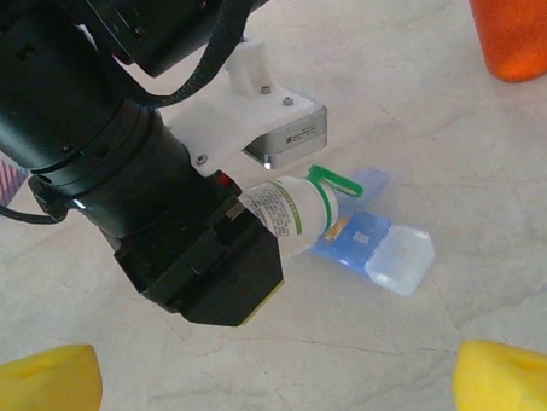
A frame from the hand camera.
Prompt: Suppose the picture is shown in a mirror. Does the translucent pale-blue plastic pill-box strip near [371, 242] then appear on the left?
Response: Yes

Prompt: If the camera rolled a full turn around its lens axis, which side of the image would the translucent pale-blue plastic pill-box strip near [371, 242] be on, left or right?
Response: Right

